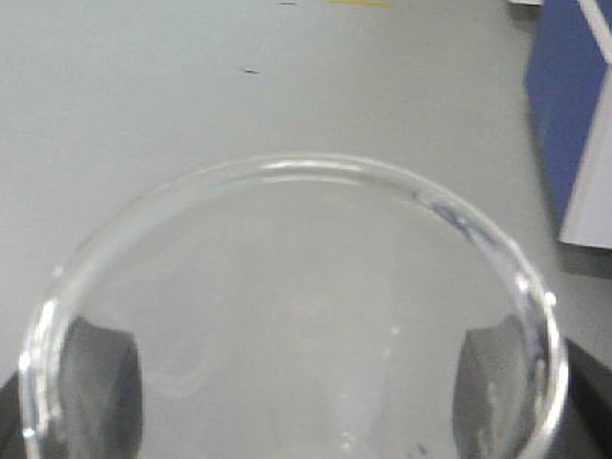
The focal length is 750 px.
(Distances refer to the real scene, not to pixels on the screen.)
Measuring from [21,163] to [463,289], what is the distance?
200.7cm

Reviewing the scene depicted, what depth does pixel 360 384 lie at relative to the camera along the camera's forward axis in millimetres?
126

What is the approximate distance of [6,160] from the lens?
6.462 feet

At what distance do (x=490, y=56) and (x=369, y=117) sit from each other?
0.657 metres

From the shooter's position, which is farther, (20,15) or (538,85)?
(20,15)

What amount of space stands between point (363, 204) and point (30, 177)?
1.934 metres

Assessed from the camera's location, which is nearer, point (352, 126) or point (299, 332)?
point (299, 332)

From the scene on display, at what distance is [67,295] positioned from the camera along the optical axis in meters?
0.105

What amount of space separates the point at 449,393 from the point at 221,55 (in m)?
2.512

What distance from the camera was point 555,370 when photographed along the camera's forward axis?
98 mm

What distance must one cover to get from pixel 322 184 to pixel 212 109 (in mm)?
2161

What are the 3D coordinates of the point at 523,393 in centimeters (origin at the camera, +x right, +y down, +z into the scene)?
(2.8, 2.1, 9.9)

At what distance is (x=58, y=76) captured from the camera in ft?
7.744

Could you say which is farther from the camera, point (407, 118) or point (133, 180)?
point (407, 118)

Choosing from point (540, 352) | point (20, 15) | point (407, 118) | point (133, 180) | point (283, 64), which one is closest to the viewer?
point (540, 352)

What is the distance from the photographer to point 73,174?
1.934 meters

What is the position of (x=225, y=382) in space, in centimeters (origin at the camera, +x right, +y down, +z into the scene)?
(-1.3, 2.4, 12.1)

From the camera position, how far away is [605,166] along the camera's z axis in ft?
5.035

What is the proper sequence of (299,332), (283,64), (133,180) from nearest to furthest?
(299,332) < (133,180) < (283,64)

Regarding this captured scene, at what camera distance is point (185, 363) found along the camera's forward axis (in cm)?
11.9

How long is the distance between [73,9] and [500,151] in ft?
5.526

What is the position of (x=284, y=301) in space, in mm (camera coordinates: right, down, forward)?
(-4, 12, 125)

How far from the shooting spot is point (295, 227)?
0.401ft
